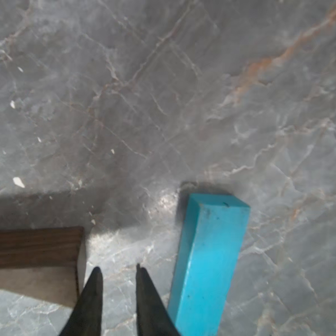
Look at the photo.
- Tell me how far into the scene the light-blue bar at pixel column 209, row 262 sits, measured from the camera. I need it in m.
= 0.117
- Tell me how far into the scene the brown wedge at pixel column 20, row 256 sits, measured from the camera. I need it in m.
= 0.075
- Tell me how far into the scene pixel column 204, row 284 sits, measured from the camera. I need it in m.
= 0.120
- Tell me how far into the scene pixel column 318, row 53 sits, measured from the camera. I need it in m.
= 0.121
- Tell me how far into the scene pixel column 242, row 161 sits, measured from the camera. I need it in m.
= 0.124
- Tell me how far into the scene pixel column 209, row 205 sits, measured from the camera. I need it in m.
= 0.108
